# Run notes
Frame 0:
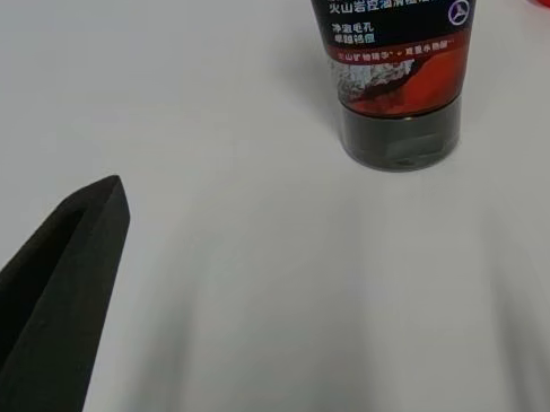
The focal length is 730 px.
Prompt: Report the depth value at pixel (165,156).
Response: approx. 31.7 cm

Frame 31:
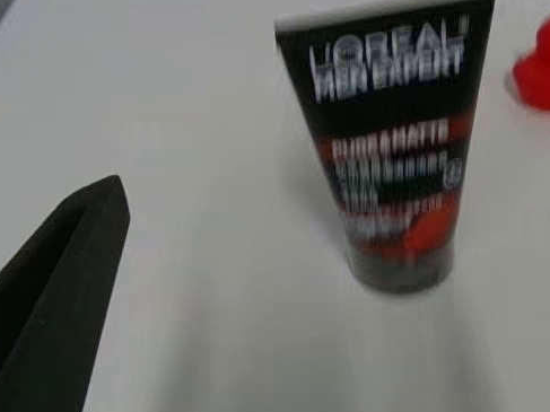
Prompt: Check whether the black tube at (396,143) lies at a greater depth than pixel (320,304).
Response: no

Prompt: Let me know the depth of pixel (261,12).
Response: approx. 53.0 cm

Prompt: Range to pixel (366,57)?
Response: approx. 25.2 cm

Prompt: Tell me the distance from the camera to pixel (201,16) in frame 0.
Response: approx. 41.4 cm

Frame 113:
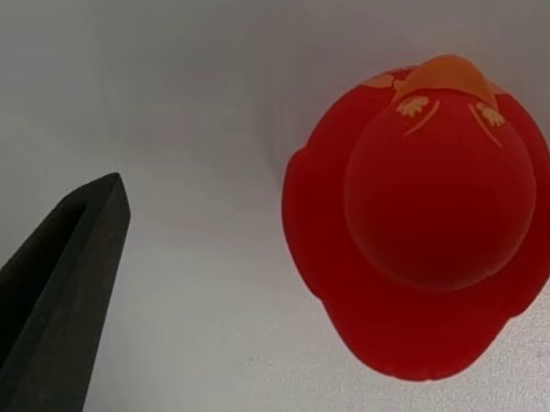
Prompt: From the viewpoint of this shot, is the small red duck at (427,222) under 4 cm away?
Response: no

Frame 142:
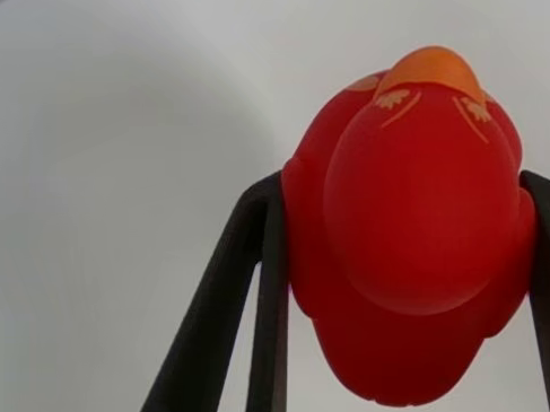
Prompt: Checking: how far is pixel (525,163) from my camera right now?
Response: approx. 30.4 cm

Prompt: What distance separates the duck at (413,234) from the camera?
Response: approx. 9.1 cm

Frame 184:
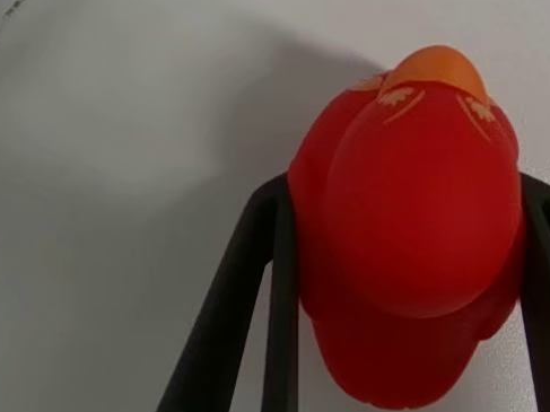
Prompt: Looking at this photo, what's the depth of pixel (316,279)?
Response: approx. 10.6 cm

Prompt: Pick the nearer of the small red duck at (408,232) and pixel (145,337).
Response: the small red duck at (408,232)

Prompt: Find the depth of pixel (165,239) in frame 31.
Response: approx. 37.2 cm

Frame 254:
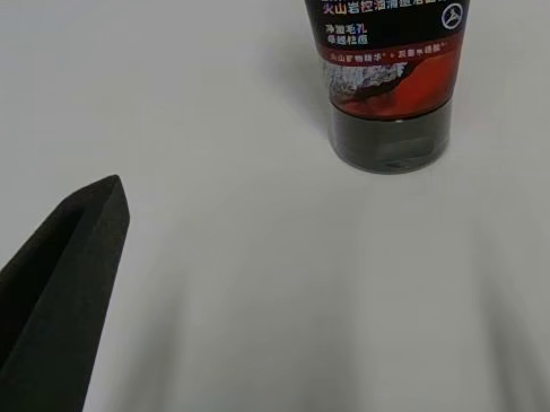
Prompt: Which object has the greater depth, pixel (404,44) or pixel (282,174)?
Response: pixel (282,174)

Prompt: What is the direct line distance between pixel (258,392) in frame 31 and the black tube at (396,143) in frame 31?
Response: approx. 11.5 cm

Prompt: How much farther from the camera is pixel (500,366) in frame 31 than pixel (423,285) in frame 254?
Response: 4.5 cm

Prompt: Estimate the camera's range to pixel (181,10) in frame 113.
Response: approx. 13.5 cm

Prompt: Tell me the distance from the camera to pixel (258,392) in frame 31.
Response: approx. 29.6 cm

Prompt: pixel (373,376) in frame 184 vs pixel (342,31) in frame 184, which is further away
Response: pixel (342,31) in frame 184

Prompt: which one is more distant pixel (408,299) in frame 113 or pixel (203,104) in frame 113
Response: pixel (203,104) in frame 113

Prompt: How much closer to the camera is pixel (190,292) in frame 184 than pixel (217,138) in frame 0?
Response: 18.6 cm

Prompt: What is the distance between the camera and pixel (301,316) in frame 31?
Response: approx. 32.1 cm

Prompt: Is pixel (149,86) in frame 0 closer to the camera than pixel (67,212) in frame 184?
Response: no

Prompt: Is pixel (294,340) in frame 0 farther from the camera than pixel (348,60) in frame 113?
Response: yes

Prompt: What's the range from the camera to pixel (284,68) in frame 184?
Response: approx. 13.5 cm

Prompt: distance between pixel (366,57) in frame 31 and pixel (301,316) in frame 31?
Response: approx. 12.3 cm

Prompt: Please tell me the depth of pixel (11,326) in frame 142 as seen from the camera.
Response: approx. 32.4 cm

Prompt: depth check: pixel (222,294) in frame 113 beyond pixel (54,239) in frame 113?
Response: yes

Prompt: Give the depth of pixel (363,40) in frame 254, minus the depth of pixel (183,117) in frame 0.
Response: -8.7 cm

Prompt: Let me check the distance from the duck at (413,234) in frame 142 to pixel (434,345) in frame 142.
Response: approx. 2.3 cm

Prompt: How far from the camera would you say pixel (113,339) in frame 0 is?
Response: approx. 24.2 cm

